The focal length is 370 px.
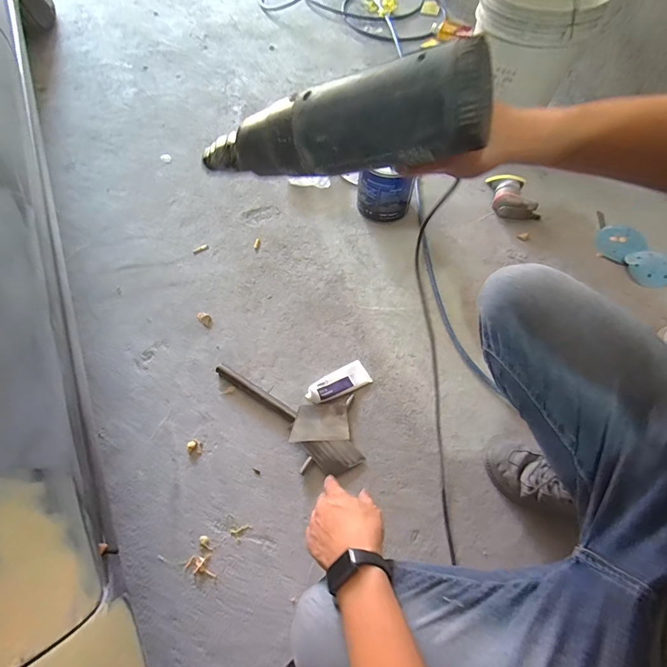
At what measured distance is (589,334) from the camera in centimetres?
39.2

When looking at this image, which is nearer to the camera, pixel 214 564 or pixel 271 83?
pixel 214 564

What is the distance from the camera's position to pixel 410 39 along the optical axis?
1392 mm

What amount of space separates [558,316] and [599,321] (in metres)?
0.039

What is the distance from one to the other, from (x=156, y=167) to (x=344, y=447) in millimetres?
969

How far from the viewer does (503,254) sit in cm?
95.0

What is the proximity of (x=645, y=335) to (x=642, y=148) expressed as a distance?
197mm

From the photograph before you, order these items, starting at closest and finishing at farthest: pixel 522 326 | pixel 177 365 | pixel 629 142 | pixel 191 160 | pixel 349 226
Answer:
pixel 629 142
pixel 522 326
pixel 177 365
pixel 349 226
pixel 191 160

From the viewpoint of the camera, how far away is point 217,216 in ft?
3.272

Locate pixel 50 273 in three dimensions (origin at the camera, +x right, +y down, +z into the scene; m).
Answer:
(-0.427, -0.090, 0.552)

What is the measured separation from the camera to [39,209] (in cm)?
60.4

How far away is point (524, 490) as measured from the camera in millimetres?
630

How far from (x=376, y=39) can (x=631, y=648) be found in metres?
1.743

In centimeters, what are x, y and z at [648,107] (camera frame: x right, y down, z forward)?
(25.0, -18.0, 29.0)

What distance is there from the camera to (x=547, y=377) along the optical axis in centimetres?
40.7

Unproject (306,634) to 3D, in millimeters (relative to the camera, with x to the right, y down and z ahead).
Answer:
(-28, 315, 382)

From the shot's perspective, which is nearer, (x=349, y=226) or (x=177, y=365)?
(x=177, y=365)

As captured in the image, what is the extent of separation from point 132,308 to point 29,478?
58.9 centimetres

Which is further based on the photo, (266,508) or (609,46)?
(609,46)

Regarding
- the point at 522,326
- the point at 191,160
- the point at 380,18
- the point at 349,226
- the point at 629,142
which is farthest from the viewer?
the point at 380,18

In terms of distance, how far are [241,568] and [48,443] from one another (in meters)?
0.393

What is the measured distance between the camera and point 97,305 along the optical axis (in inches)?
33.63

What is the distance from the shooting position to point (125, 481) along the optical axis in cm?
68.2
